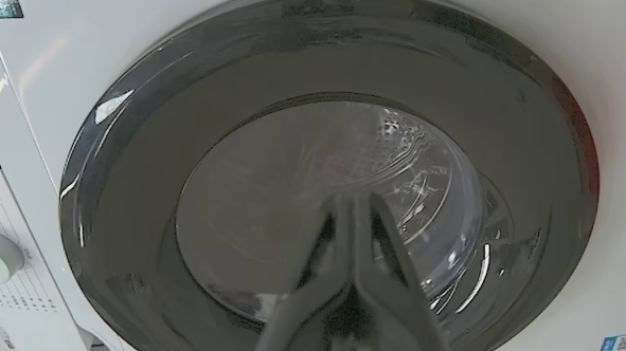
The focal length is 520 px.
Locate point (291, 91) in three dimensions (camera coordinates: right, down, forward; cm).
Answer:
(-1.6, -6.4, 39.6)

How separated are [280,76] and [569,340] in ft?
1.689

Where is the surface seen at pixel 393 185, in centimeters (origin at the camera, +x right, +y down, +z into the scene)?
(8.2, 1.1, 52.3)

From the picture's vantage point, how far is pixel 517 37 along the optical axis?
395 mm

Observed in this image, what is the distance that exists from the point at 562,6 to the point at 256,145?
281 millimetres

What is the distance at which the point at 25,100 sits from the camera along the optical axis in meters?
0.427

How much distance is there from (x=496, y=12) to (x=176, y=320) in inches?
16.73

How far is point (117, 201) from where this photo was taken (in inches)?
17.81

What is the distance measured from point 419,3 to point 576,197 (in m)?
0.243

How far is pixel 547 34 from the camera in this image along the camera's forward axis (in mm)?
394

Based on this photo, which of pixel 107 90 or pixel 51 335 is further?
pixel 51 335

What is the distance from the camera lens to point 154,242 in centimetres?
49.7

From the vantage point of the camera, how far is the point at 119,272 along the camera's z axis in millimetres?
506

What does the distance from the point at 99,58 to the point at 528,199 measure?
38.4cm

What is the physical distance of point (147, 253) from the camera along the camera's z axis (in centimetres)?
50.3

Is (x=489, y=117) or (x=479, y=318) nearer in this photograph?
(x=489, y=117)

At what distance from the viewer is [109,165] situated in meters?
0.418

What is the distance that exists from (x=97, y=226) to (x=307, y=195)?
19.1 cm

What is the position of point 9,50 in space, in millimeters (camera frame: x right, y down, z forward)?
(-232, -96, 400)

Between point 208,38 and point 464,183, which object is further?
point 464,183

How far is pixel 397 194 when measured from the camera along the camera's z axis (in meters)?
0.528
